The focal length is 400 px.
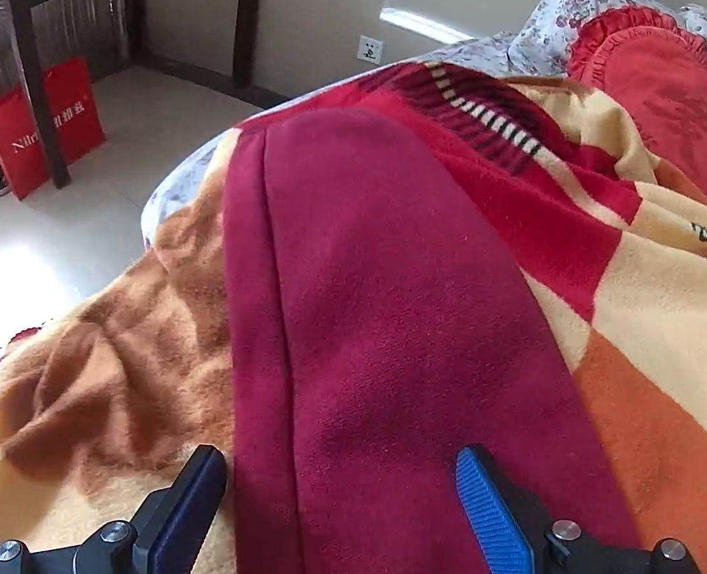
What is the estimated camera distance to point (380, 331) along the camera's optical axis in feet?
0.391

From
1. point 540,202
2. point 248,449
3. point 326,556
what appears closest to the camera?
point 326,556

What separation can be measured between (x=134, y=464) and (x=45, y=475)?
3.6 centimetres

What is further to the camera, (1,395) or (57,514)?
(1,395)

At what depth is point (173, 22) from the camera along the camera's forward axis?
1.368m

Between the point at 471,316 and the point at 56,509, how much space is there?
0.150m

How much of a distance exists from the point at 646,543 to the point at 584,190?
0.184m

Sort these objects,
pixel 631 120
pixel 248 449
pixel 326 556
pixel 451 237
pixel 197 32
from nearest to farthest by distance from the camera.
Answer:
pixel 326 556, pixel 248 449, pixel 451 237, pixel 631 120, pixel 197 32

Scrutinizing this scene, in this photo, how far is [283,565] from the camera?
8.6 centimetres

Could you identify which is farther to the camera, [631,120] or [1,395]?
[631,120]

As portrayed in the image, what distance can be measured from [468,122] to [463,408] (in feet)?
0.601

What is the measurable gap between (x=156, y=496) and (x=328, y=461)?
0.158ft

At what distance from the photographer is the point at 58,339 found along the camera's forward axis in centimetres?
13.2

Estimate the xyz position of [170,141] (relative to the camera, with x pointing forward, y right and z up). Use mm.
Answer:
(1146, -580, 491)

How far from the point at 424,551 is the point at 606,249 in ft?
0.541

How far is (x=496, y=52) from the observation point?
59.5 cm

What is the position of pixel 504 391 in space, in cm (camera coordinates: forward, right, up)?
(10.8, 4.4, -2.9)

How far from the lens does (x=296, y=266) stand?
137 mm

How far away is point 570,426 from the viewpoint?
0.103 metres

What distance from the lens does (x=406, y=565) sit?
83 millimetres

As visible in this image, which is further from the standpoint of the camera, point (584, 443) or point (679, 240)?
point (679, 240)

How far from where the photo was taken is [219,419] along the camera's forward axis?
121mm

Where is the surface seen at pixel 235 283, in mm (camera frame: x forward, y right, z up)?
(142, -43, 2)
